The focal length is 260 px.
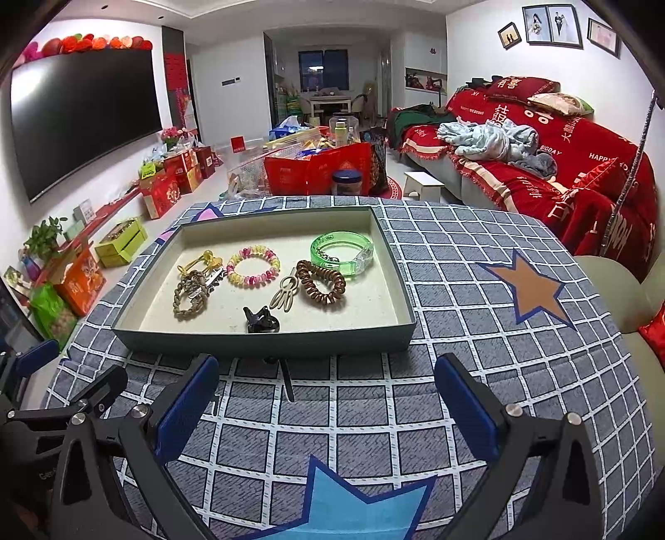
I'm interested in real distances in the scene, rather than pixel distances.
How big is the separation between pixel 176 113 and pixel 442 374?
3830 mm

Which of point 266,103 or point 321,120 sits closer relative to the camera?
point 266,103

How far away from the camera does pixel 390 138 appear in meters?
2.420

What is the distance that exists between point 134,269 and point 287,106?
19.145 ft

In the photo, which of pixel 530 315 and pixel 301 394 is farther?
pixel 530 315

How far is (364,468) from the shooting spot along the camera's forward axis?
0.139 metres

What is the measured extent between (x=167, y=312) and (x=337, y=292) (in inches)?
7.67

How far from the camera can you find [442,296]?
256 mm

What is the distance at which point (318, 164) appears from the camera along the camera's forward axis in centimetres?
69.1

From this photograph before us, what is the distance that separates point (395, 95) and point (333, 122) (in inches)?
159.44

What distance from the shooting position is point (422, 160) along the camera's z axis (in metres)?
1.846

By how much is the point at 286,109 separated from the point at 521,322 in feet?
19.733

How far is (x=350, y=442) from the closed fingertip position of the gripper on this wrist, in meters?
0.081

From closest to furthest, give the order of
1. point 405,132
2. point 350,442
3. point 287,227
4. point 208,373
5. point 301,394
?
point 208,373, point 350,442, point 301,394, point 287,227, point 405,132

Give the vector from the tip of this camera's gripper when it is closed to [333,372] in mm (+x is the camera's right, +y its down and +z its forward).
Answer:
(5, 35, 70)

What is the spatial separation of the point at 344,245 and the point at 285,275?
8.9cm

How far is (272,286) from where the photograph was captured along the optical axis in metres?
0.274

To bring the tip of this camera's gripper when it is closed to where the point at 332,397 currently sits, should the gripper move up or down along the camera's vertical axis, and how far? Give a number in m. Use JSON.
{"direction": "down", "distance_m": 0.050}

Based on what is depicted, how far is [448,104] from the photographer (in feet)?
7.183

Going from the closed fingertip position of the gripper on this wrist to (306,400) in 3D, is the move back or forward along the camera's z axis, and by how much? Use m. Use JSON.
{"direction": "forward", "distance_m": 0.053}

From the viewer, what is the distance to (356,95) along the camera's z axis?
4511mm

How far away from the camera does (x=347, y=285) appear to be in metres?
0.271

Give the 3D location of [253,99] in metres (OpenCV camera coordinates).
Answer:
(-1.282, -3.305, 3.565)

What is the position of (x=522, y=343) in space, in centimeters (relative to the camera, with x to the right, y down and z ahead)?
(20.0, 6.1, 19.9)

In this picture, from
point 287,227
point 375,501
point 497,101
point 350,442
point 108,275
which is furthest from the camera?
point 497,101

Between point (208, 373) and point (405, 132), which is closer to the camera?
point (208, 373)

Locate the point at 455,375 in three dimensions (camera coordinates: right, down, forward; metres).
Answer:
(0.050, 0.035, 0.084)
